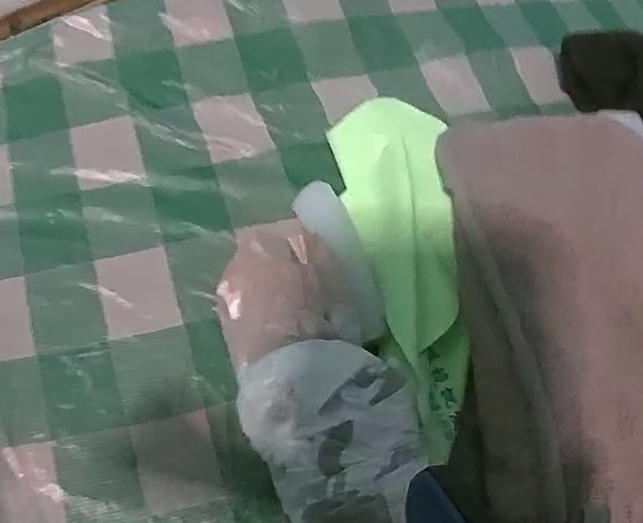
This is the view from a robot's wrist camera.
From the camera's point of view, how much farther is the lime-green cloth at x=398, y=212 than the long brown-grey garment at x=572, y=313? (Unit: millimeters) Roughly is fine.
41
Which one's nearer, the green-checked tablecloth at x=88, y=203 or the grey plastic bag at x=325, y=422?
grey plastic bag
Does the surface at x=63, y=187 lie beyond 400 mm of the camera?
No.
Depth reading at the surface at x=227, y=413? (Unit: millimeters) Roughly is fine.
201
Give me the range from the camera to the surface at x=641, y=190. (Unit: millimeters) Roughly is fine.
203
